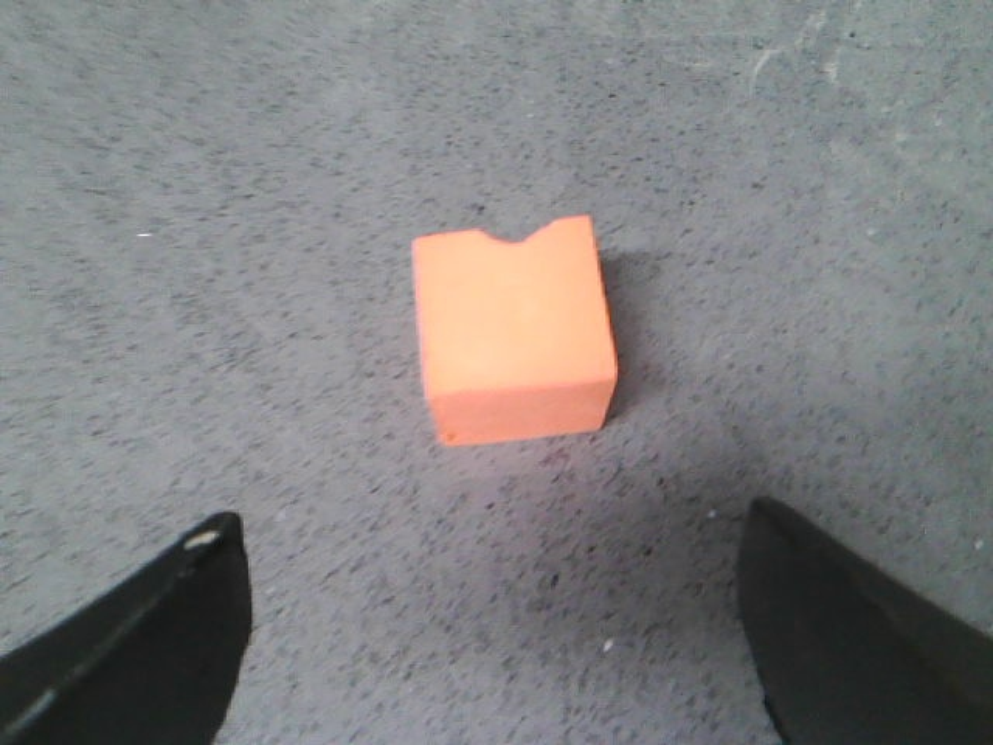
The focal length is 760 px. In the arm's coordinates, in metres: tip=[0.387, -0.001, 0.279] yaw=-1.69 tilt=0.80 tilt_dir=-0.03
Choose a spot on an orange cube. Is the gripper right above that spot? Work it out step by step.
Orange cube: at (518, 357)
Spot straight below the gripper: (551, 643)
Gap right in the picture ≈ -0.002 m
Gap up in the picture ≈ 0.078 m
Picture right, in the arm's axes = (cos(yaw), sin(yaw)) = (cos(-1.69), sin(-1.69)) = (-0.119, -0.993)
Picture up, in the arm's axes = (-sin(yaw), cos(yaw)) = (0.993, -0.119)
Move = gap right × picture right + gap up × picture up = -0.002 × (-0.119, -0.993) + 0.078 × (0.993, -0.119) = (0.078, -0.007) m
New position = tip + move = (0.387, -0.001) + (0.078, -0.007) = (0.465, -0.008) m
Length of the move = √(0.078² + (-0.007)²) = 0.078 m
Lined up (within 0.02 m)? 0.078 ≥ 0.02, so no
